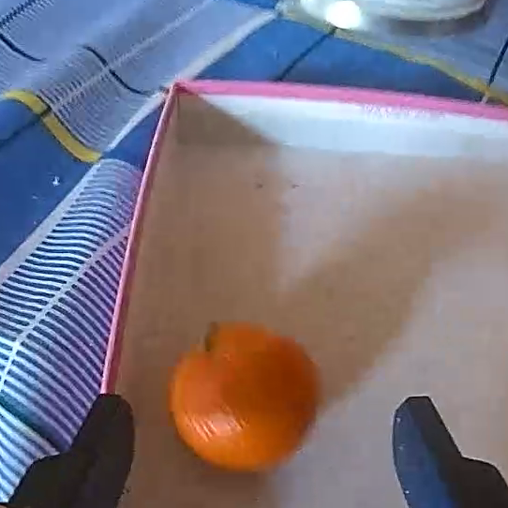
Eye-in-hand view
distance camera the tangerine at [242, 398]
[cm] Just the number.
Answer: 13.7
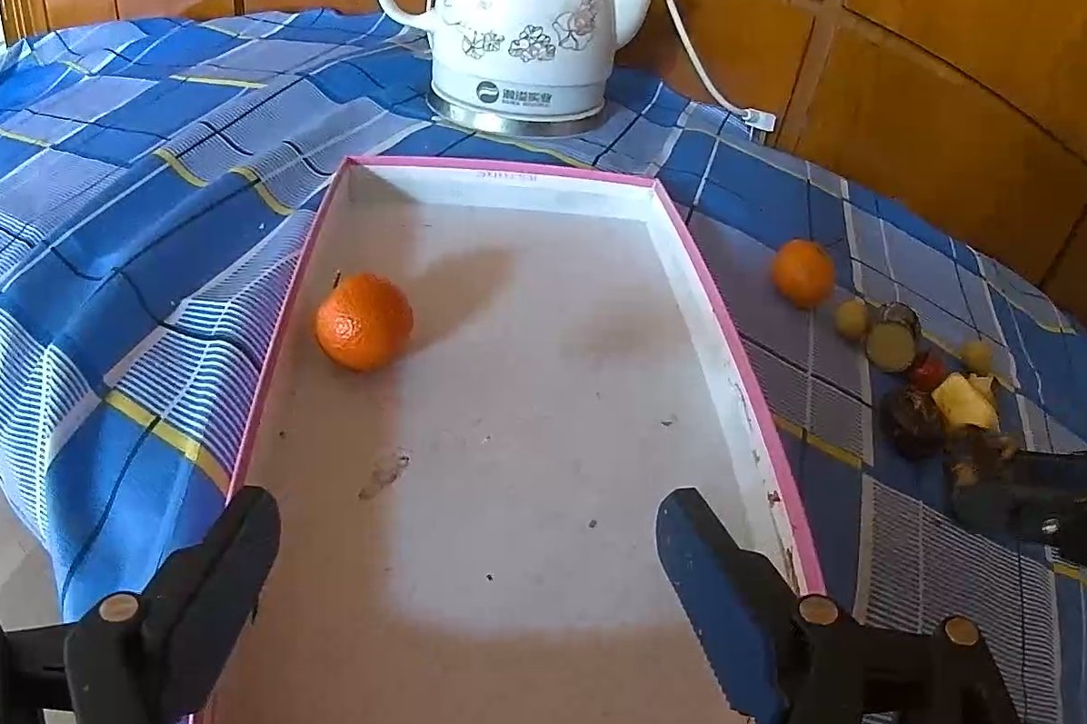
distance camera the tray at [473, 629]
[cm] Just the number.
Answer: 16.1
